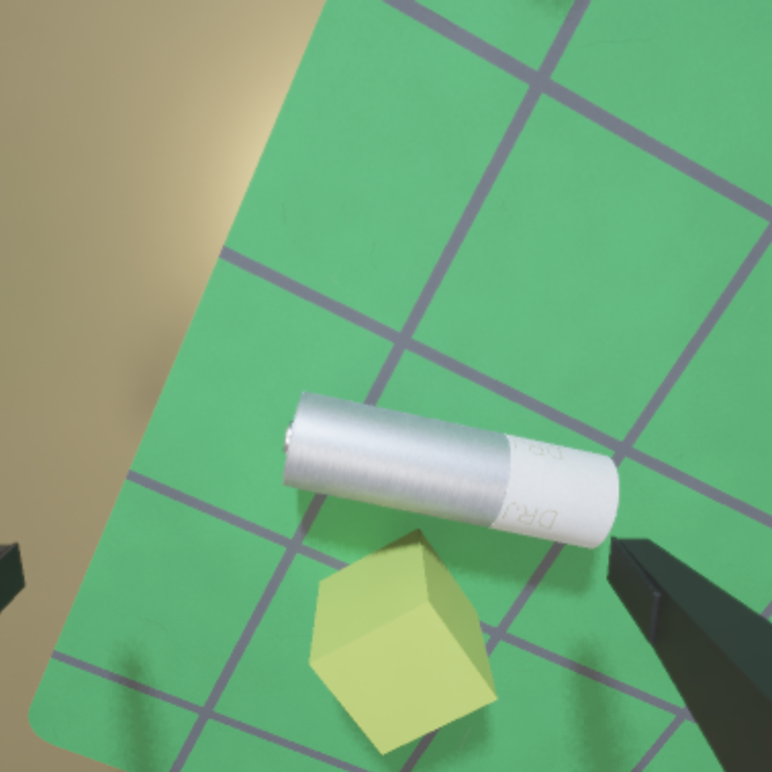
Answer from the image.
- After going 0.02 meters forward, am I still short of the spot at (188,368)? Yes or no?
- yes
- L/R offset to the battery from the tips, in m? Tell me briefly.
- From here, 0.027 meters right.
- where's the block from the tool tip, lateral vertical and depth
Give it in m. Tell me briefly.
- Move the gripper 0.016 meters right, 0.025 meters down and 0.010 meters forward.
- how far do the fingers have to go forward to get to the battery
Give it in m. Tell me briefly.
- 0.017 meters more.
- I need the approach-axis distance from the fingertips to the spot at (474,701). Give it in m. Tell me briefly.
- The spot at (474,701): 0.010 meters.
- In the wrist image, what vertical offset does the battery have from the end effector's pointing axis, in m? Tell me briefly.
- Move 0.011 meters up.
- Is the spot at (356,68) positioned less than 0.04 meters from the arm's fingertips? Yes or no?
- no
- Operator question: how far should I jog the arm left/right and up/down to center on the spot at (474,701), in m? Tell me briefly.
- Translate 0.033 meters right and 0.040 meters down.
